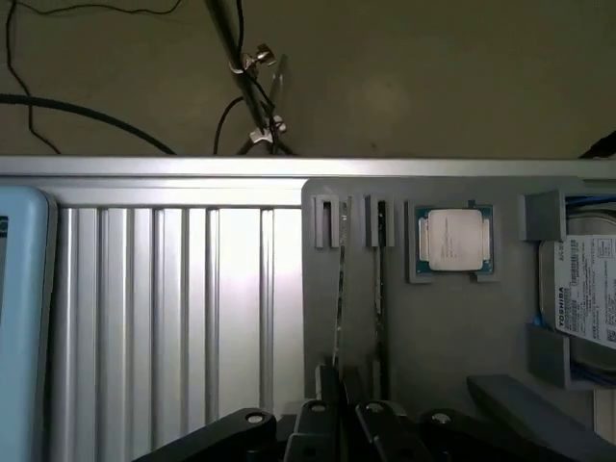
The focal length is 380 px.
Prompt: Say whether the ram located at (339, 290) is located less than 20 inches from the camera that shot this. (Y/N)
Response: Y

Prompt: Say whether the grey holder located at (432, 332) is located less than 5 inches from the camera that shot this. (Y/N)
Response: N

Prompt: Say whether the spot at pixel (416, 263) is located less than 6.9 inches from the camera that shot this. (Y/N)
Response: N

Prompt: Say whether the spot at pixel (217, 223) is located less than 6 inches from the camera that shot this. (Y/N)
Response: N

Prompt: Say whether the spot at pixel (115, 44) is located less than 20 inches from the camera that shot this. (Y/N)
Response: N

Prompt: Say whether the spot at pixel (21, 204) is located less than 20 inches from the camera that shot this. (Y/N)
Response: Y

